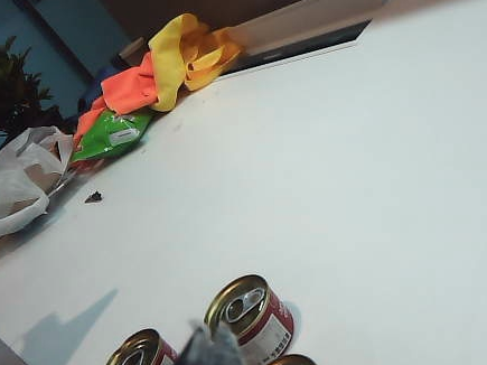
Please report the distance between the lens and the can located at 247,305.
351mm
